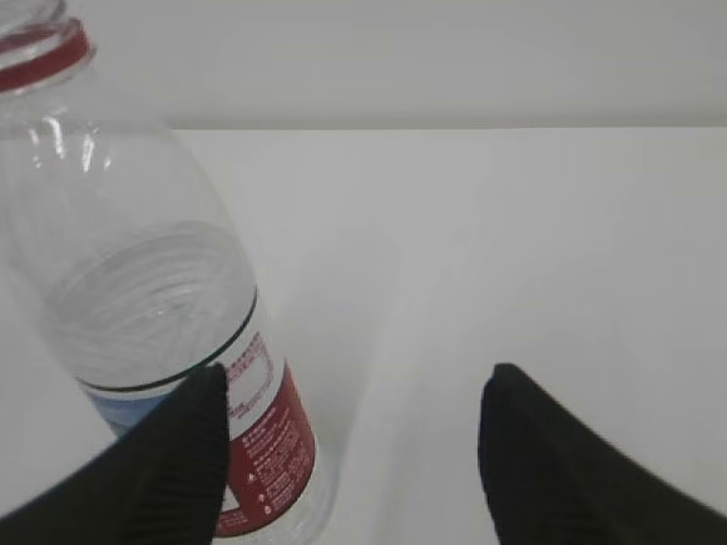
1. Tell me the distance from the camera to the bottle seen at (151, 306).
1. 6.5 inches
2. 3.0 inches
1.
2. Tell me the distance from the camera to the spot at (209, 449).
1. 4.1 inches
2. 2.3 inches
1.
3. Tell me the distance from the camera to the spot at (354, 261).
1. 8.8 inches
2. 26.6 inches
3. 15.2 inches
3.
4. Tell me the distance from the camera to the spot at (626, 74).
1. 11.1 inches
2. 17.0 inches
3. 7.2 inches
2.
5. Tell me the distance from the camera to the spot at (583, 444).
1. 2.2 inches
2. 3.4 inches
2.
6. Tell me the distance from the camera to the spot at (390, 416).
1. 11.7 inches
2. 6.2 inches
1.
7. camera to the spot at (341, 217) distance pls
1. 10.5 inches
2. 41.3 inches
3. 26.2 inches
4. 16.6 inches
4.
